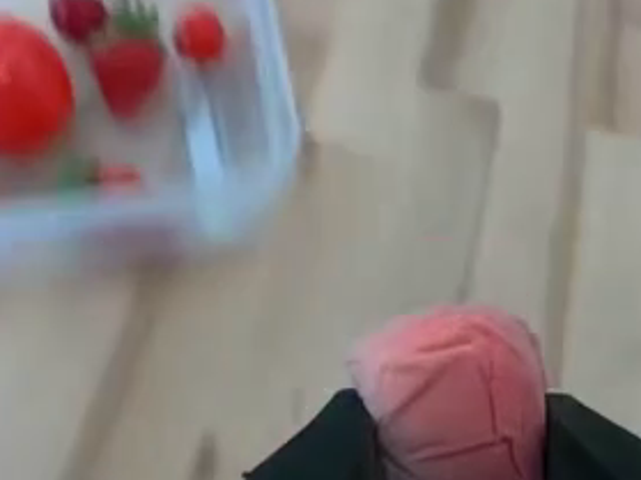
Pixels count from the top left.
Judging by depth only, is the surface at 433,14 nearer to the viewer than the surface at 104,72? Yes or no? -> No.
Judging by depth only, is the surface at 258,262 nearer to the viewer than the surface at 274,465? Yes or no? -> No.
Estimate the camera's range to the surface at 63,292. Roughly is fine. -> 31 cm.
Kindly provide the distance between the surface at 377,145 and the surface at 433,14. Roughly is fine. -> 9 cm.
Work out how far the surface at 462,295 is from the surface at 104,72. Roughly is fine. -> 18 cm.
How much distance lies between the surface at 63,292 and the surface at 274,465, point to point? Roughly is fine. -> 25 cm.
